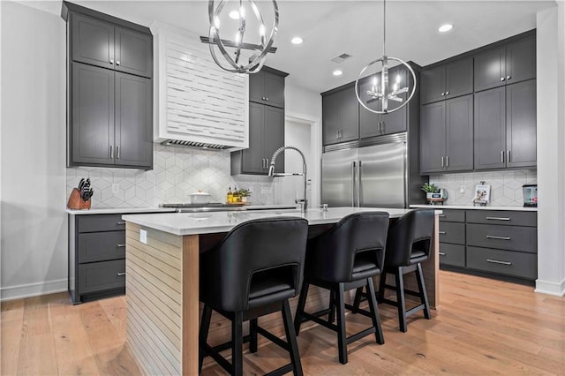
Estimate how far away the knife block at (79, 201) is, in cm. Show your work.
Opposite edges: (67, 200), (91, 200)
True span ~ 24.1 cm
Apparent span = 91 - 67 = 24 px
Focal length ~ 330 px
Distance = focal length * true span / apparent span = 330 * 24.1 / 24 = 331.4 cm
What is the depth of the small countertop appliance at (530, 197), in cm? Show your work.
Opposite edges: (529, 184), (530, 207)
True span ~ 26.6 cm
Apparent span = sqrt((530 - 529)**2 + (207 - 184)**2) = 23 px
Distance = focal length * true span / apparent span = 330 * 26.6 / 23 = 381.7 cm
